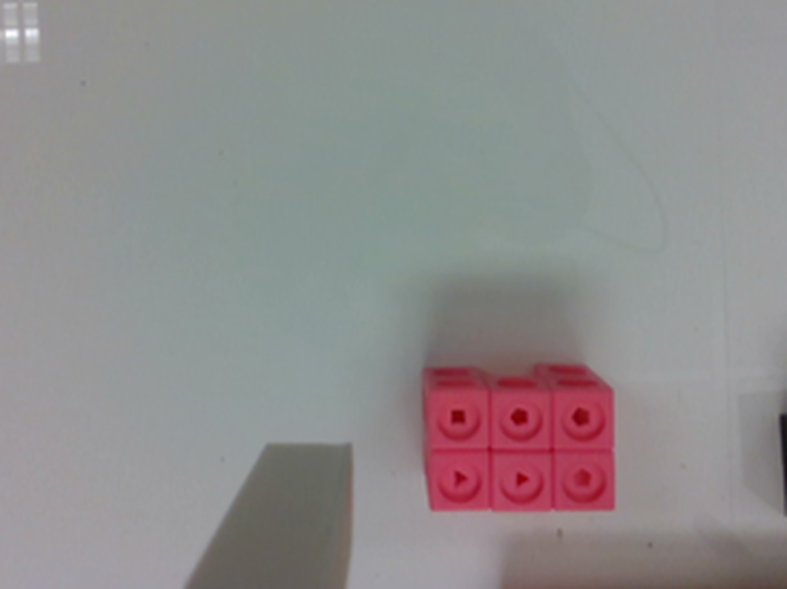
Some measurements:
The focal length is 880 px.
**How much is the width of the pink block @ [584, 475]?**
~1.8cm

